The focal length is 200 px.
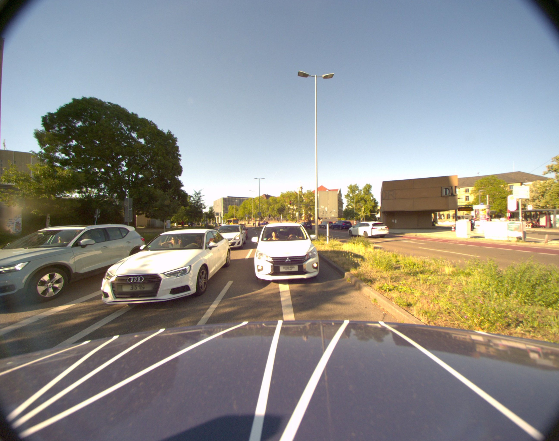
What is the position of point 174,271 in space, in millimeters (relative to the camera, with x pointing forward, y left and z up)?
(3735, 2015, -937)

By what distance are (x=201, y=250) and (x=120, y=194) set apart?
32.4 m

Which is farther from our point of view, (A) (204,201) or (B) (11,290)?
(A) (204,201)

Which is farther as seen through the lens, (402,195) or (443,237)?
(402,195)

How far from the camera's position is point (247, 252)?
1076cm

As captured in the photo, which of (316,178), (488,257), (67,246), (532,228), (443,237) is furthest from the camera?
(532,228)

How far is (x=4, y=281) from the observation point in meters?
3.65

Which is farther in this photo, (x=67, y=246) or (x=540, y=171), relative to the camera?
(x=540, y=171)

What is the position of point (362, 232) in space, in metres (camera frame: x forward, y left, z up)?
(17.81, -7.43, -0.88)

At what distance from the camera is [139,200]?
2790 centimetres

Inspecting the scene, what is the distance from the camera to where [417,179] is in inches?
1130

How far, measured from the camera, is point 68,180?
32.1ft

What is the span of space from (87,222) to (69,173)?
31361 mm

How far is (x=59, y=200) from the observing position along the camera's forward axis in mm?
9888

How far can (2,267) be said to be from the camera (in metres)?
3.73

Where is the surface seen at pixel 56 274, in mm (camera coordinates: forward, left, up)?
(4461, 5091, -1179)

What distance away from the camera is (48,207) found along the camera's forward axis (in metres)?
9.72

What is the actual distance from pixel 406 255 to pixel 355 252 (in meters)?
2.65

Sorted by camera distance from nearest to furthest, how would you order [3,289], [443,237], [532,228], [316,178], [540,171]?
[3,289], [316,178], [443,237], [532,228], [540,171]

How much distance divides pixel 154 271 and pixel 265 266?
2.24 m

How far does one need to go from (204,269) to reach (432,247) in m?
12.4

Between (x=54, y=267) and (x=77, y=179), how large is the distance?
925 centimetres

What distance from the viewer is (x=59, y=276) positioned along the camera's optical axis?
446 cm
